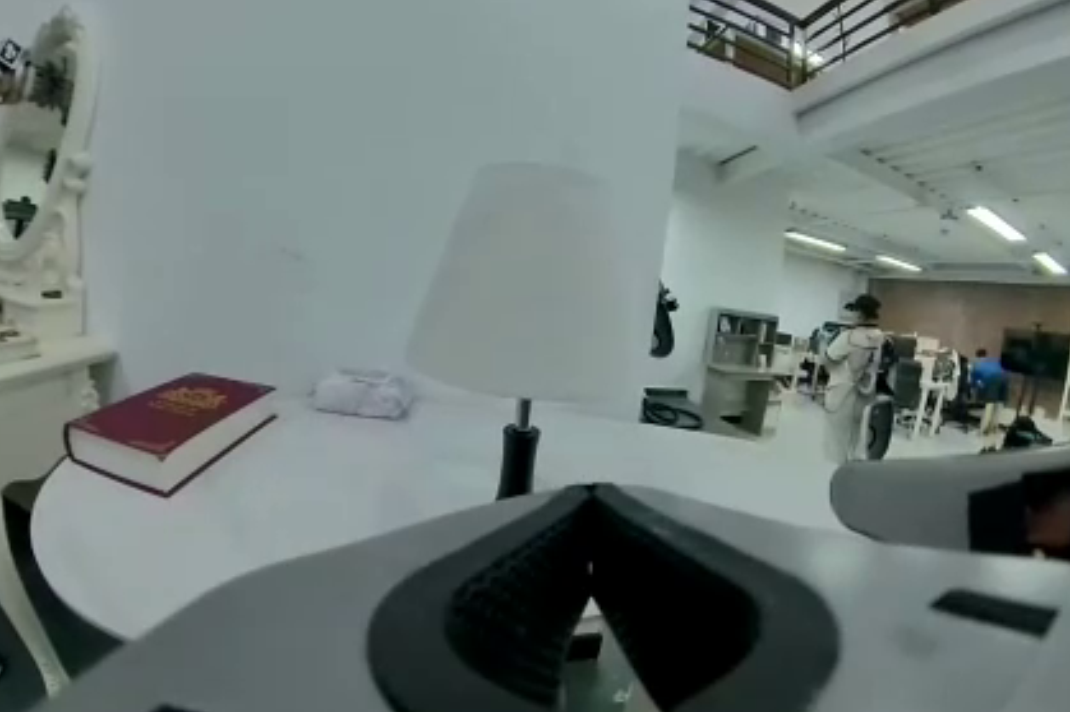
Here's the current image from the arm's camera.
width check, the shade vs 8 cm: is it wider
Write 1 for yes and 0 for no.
1
